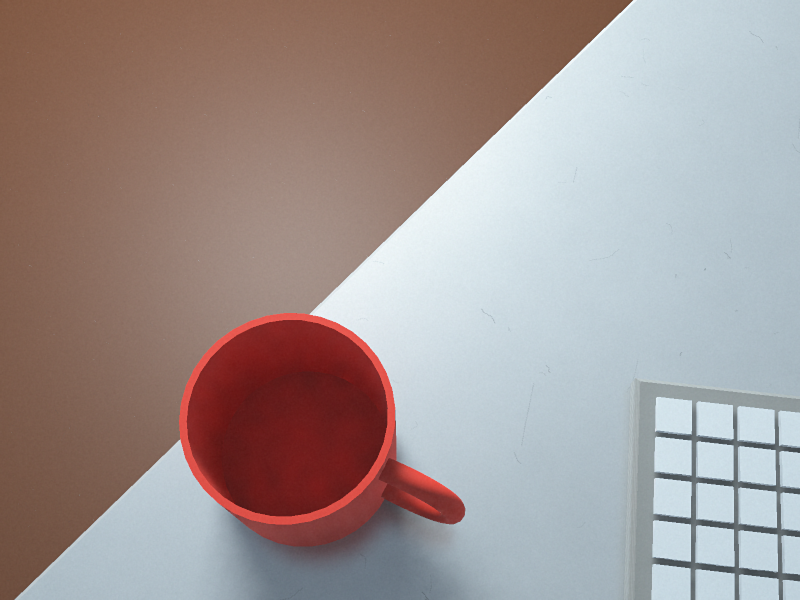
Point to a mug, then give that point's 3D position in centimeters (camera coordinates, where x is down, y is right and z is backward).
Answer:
(300, 432), at (6.3, -4.7, -44.5)

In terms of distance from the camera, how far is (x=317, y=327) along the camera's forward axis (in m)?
0.39

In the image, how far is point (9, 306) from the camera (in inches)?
50.16

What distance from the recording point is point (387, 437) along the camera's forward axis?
0.37 metres

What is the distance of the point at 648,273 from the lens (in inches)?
18.80

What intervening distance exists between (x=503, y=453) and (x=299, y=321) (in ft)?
0.41

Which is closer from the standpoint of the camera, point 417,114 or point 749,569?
point 749,569

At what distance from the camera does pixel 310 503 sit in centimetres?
43.3

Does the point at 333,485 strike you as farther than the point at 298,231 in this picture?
No

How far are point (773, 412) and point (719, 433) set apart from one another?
0.092 feet

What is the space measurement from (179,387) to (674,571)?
0.92 m

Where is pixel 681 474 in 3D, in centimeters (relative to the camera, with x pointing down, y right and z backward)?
(7.9, 12.8, -42.5)

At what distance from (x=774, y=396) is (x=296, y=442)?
22.6 centimetres

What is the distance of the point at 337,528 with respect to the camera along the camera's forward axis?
0.40 m

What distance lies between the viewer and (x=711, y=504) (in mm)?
420

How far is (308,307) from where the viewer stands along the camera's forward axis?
1.27 m

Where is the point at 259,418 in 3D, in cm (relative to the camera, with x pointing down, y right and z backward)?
(5.7, -6.7, -44.7)

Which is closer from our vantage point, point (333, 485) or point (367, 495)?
point (367, 495)
